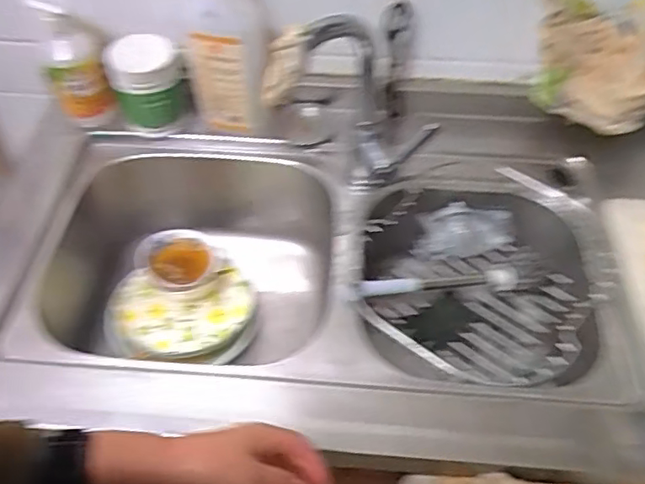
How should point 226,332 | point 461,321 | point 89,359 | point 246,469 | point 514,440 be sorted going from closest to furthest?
point 246,469
point 514,440
point 89,359
point 461,321
point 226,332

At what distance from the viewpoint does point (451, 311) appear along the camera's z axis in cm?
78.5

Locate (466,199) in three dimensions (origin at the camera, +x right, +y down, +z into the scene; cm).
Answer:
(21.0, -6.3, 85.7)

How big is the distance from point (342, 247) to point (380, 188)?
0.123m

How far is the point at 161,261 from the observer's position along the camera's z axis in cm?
95.2

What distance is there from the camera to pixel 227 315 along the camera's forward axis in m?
0.912

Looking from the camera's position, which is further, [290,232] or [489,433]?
[290,232]

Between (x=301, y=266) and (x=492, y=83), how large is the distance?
411 millimetres

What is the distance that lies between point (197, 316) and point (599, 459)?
58.3 centimetres

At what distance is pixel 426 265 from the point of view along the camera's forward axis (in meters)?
0.846

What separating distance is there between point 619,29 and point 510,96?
19.5 centimetres

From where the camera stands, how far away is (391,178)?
0.831 m

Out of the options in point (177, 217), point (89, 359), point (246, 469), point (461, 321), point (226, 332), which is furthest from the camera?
point (177, 217)

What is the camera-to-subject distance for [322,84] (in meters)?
0.908

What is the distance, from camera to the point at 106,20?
0.928 metres

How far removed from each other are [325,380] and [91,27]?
658mm

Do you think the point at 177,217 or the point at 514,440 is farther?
the point at 177,217

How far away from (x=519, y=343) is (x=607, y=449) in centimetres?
20.8

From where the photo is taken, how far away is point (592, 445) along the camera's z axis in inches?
23.47

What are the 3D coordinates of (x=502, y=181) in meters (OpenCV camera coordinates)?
(0.256, -0.087, 0.839)

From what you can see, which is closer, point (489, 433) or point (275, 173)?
point (489, 433)

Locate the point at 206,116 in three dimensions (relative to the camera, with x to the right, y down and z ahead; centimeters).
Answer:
(-17.4, -18.9, 88.2)

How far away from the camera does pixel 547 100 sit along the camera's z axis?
0.808 m
